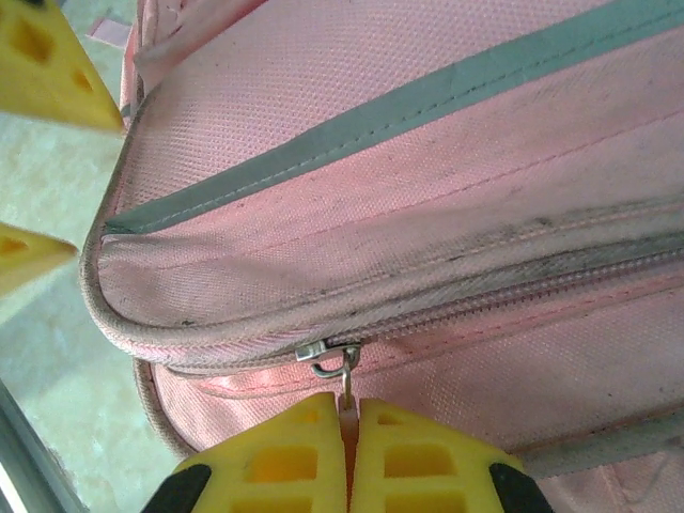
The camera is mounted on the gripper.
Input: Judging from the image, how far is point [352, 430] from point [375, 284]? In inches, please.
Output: 1.1 in
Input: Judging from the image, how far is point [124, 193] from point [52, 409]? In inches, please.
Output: 9.6 in
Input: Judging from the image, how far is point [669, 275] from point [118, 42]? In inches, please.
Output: 19.9 in
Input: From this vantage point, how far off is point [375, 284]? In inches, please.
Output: 3.3 in
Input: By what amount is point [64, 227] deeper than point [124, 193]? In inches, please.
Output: 8.9 in
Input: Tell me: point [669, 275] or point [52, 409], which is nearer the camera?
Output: Point [669, 275]
